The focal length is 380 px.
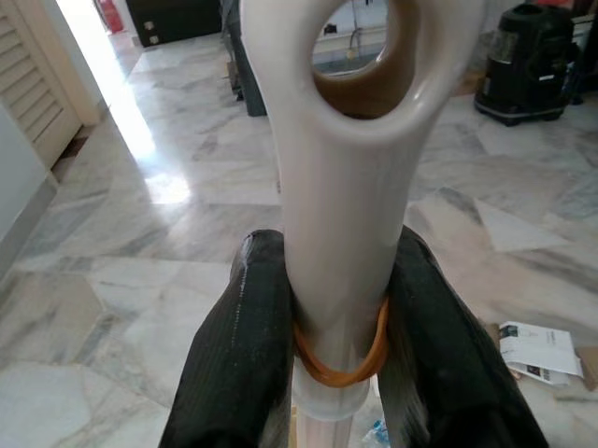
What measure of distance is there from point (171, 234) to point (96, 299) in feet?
1.041

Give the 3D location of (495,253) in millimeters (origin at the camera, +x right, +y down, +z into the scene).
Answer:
(546, 87, 1069)

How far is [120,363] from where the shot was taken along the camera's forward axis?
980mm

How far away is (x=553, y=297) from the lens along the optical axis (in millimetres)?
936

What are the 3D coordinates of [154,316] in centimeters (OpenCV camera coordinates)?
(-41.6, 26.8, 108.0)

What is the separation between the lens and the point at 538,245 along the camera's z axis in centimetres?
106.8

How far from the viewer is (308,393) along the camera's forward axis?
94 millimetres

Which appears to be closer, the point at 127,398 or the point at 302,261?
the point at 302,261

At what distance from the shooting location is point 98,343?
40.81 inches

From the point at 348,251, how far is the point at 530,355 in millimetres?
925

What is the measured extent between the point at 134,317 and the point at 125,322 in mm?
25

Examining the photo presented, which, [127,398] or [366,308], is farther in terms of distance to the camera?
[127,398]

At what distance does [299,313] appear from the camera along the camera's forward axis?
0.074m

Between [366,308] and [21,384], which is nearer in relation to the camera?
[366,308]

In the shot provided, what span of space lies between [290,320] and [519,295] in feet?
3.458

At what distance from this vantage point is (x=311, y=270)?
0.066 meters

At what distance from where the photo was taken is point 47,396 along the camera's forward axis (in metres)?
0.940
